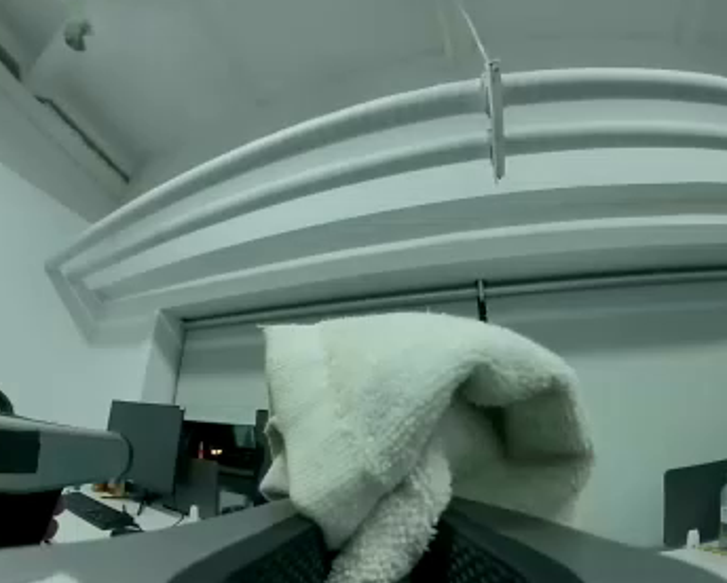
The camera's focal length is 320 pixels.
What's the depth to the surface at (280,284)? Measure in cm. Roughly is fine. ~122 cm
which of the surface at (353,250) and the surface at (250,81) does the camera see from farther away The surface at (250,81)
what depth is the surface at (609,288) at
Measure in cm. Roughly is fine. ~94 cm
